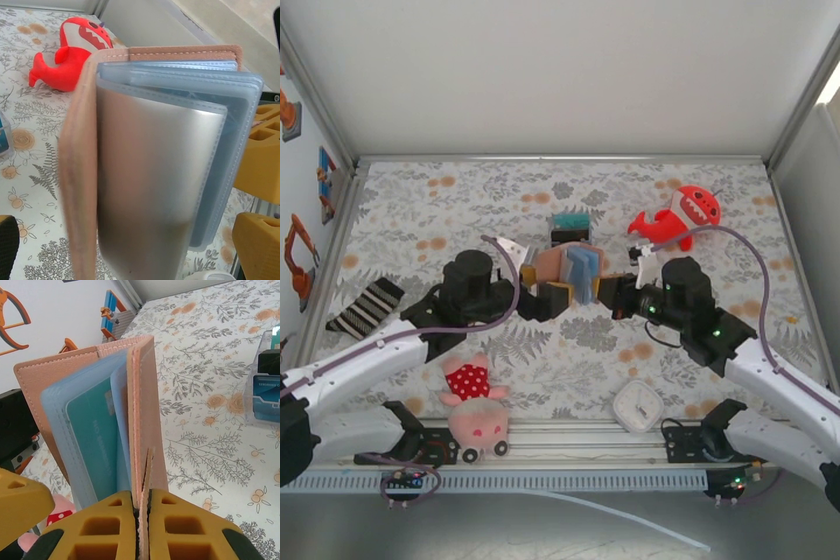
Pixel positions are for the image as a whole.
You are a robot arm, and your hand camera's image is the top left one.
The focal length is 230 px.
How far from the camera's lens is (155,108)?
7.4 cm

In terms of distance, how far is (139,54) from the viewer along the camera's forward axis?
110mm

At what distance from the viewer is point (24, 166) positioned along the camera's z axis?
0.303 meters

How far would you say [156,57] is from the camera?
0.360 ft

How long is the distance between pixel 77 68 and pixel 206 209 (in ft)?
1.222

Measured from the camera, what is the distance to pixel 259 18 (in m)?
0.592

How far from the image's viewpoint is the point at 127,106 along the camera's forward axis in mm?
75

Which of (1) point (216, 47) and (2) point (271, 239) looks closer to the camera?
(2) point (271, 239)

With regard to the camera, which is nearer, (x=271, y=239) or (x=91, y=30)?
(x=271, y=239)

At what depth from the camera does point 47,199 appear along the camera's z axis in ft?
0.965

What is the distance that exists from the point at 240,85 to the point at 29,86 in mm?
373

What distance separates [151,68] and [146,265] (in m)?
0.081

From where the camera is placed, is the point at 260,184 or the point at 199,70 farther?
the point at 260,184

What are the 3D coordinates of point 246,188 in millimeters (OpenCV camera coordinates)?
(59, 27, 132)

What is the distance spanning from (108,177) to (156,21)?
745mm

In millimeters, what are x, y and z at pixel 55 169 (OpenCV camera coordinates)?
(-124, 43, 328)

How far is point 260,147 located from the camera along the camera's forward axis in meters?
0.122
